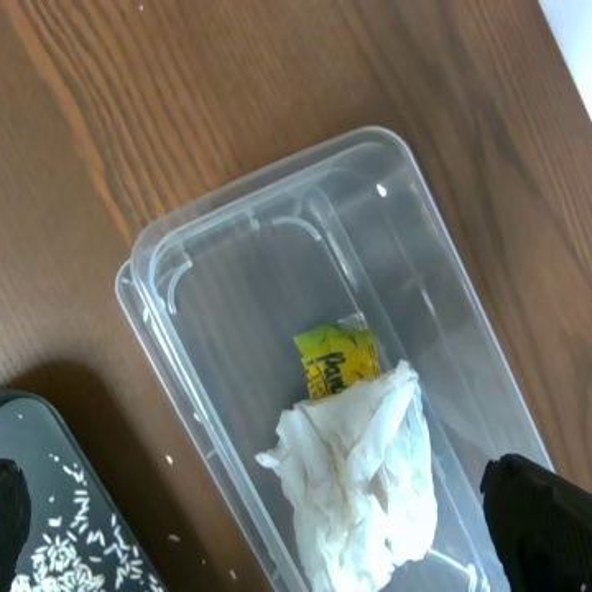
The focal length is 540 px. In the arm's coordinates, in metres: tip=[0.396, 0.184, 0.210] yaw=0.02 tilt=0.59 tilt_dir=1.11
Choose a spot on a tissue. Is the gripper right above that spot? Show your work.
Tissue: pixel (349, 461)
Spot straight below the gripper: (132, 376)
Offset right in the picture: about 0.116 m
Offset up in the picture: about -0.044 m
Picture right, in the arm's axes = (cos(yaw), sin(yaw)) = (cos(0.02), sin(0.02)) = (1.000, 0.020)
Picture up, in the arm's axes = (-sin(yaw), cos(yaw)) = (-0.020, 1.000)
Move = offset right * picture right + offset up * picture up = 0.116 * (1.000, 0.020) + (-0.044) * (-0.020, 1.000) = (0.117, -0.042) m
Target = tip + move = (0.396, 0.184) + (0.117, -0.042) = (0.513, 0.142) m
Distance to move = sqrt(0.117^2 + (-0.042)^2) = 0.124 m
Lined up (within 0.02 m)? 0.124 >= 0.02, so no
